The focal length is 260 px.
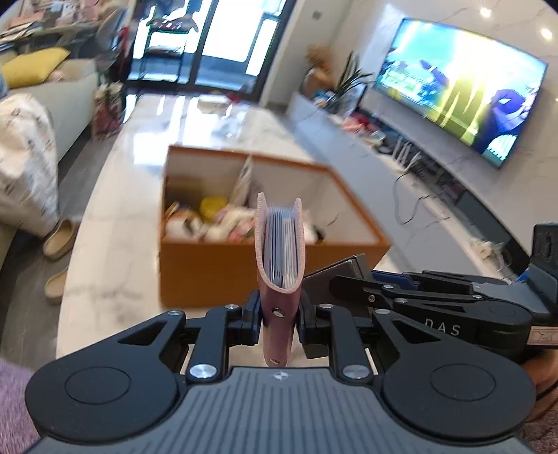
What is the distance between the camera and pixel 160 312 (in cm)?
27.9

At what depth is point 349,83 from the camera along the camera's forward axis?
1.916m

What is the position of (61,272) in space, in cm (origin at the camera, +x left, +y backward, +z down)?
(66.2, -57.3, 11.8)

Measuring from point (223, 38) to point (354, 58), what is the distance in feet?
4.955

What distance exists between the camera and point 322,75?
7.017 ft

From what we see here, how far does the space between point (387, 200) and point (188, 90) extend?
232.0 centimetres

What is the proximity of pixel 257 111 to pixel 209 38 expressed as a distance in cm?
207.3

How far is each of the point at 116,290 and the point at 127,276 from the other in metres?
0.027

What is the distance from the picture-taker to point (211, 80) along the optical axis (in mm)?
2555

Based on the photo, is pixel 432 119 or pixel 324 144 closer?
pixel 432 119

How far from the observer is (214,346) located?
7.1 centimetres

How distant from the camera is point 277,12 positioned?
84.16 inches

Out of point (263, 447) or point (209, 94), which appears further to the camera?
point (209, 94)

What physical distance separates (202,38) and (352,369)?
3.015 metres

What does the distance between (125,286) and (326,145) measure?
196.7 centimetres

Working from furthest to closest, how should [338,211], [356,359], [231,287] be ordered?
[338,211] → [231,287] → [356,359]

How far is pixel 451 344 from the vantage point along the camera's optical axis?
63 mm

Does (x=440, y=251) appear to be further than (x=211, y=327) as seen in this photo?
Yes

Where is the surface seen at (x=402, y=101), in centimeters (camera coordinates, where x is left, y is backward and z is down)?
(-81.6, -144.9, -88.3)

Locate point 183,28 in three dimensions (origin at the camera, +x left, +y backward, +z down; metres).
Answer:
(0.911, -1.757, -1.921)

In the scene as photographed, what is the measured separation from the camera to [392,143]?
1.634 metres

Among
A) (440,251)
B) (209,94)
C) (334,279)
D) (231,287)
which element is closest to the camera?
(334,279)

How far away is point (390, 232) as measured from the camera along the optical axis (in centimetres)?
139.9
